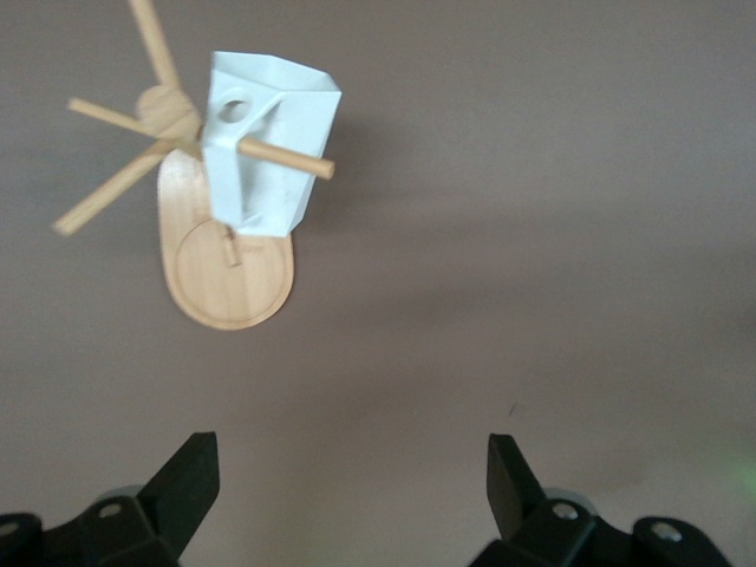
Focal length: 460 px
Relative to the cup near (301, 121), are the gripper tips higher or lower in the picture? Lower
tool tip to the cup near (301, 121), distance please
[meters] About 0.208m
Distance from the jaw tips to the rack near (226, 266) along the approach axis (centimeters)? About 34.8cm
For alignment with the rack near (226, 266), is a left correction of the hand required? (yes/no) Yes
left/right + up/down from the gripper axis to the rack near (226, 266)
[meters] Left: 0.162m / up: 0.057m
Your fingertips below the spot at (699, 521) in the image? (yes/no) No
